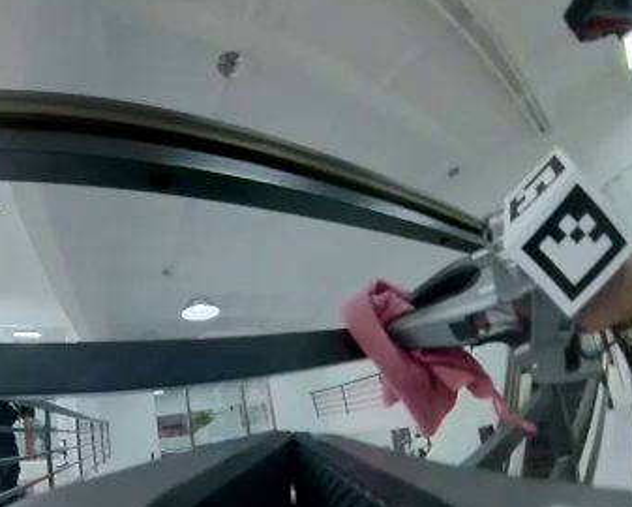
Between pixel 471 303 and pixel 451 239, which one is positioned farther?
pixel 451 239

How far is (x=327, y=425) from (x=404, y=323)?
7822 mm

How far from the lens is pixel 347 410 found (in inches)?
248.70

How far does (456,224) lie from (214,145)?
0.458 metres

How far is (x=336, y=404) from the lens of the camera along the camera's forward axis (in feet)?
21.738

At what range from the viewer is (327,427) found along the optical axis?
6.638 meters

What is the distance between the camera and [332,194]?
33.5 cm

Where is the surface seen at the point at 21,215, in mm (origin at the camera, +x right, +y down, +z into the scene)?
(-1943, -332, 1318)

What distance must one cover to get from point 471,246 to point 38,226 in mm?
2486

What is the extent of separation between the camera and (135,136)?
0.210 metres

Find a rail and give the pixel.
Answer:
[59, 352]

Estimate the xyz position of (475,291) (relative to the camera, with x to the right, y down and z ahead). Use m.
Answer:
(0.124, 0.027, 0.207)

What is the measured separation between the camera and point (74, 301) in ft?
7.942

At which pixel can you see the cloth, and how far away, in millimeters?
[406,359], 241 millimeters

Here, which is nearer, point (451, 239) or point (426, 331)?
point (426, 331)

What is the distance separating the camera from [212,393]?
6354mm

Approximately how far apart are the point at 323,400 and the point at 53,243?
7115 mm

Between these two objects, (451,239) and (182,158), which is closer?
(182,158)

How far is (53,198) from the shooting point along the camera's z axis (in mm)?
1464
